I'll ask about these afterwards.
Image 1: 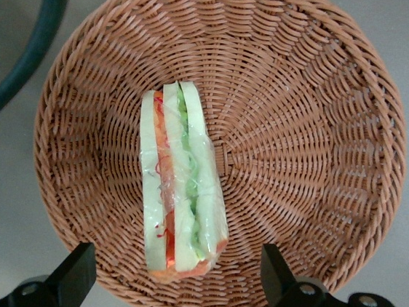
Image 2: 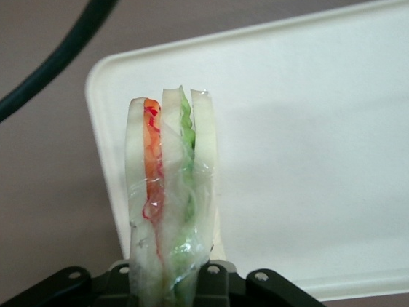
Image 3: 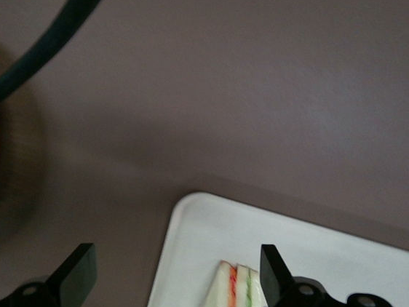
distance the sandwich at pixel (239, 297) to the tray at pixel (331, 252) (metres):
0.113
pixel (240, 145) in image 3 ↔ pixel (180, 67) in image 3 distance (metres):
0.106
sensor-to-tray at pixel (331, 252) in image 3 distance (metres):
0.313
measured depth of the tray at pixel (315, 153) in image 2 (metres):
0.265
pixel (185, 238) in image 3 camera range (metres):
0.323
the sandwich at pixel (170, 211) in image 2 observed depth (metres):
0.124
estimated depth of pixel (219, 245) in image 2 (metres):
0.231
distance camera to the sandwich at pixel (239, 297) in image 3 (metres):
0.309
